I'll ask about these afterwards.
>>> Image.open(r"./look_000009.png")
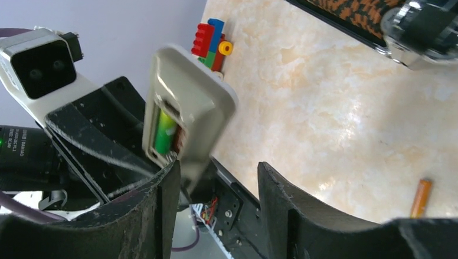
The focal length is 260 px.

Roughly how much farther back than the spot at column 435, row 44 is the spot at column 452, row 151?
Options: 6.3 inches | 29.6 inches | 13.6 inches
6.3 inches
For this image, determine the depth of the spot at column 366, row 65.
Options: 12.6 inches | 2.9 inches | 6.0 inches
12.6 inches
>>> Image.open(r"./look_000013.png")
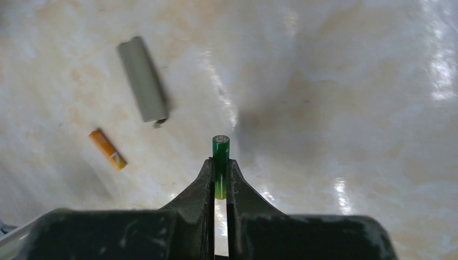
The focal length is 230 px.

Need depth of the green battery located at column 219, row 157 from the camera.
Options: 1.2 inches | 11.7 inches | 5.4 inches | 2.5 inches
5.4 inches
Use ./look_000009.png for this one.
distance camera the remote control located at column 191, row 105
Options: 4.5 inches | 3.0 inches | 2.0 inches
4.5 inches
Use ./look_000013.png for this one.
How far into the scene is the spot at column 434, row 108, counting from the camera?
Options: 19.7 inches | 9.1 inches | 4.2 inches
4.2 inches
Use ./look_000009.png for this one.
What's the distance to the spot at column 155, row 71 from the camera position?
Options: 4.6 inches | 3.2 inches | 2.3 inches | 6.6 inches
4.6 inches
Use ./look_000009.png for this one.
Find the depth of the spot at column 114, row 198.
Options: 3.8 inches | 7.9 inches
7.9 inches
